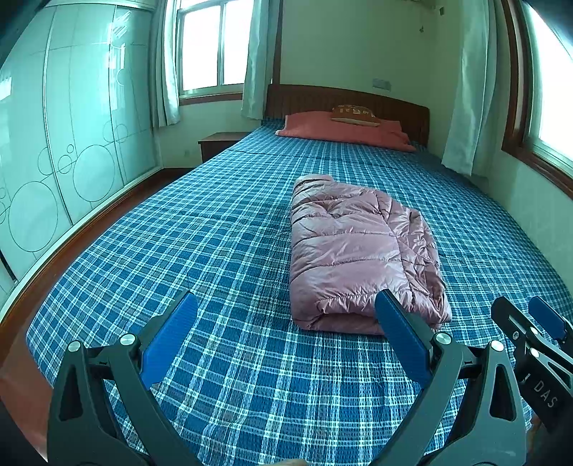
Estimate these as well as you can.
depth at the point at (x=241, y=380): 0.23 metres
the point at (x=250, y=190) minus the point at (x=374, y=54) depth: -0.69 metres
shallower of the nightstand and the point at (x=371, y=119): The point at (x=371, y=119)
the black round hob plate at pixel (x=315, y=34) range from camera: Black round hob plate not found
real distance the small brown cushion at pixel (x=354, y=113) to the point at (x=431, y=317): 1.51 metres
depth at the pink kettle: No pink kettle in view
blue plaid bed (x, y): (x=200, y=251)
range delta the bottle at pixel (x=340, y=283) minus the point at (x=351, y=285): No bottle visible
